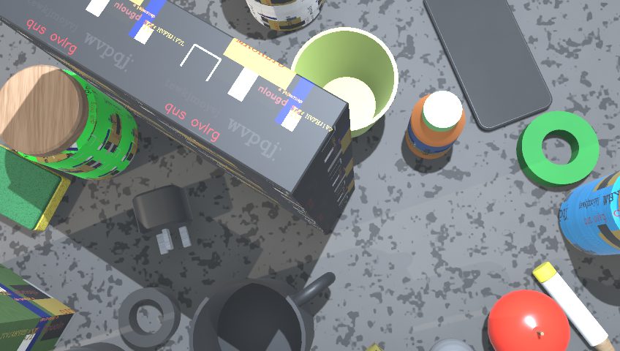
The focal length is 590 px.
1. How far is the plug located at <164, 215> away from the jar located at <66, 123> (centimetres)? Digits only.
11.3
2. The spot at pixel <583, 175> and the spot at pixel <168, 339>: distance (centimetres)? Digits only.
39.9
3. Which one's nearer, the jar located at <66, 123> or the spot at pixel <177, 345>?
jar located at <66, 123>
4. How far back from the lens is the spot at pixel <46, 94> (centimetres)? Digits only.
46.4
